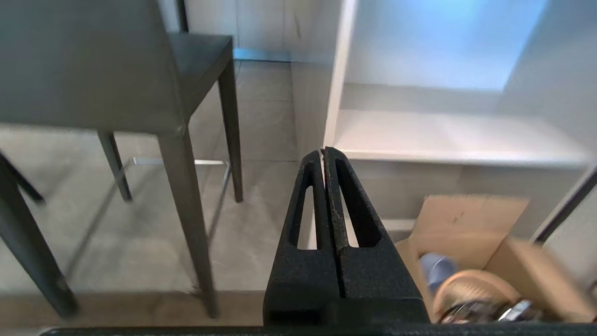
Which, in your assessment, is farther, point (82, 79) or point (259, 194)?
point (259, 194)

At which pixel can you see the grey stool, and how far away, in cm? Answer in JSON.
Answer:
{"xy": [83, 60], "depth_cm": 38.4}

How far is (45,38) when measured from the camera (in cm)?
36.6

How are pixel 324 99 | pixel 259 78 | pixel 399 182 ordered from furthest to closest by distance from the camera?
pixel 259 78
pixel 399 182
pixel 324 99

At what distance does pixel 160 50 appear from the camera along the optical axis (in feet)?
1.26

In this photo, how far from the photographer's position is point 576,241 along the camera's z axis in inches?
26.88

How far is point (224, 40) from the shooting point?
727mm

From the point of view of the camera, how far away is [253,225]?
1028 mm

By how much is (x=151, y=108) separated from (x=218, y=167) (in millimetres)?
854

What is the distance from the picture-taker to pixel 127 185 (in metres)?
1.06

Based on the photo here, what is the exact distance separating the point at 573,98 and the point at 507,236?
1.166 ft

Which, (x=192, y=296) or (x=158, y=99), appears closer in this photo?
(x=158, y=99)

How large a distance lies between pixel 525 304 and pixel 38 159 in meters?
1.72

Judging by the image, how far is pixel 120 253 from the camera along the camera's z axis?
902 mm

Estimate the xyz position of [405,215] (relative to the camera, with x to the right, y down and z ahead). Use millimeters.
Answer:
(338, 153, 959)

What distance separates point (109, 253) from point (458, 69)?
1160mm

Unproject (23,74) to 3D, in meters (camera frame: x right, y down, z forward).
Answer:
(-0.367, -0.123, 0.391)

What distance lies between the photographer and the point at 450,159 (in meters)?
0.60
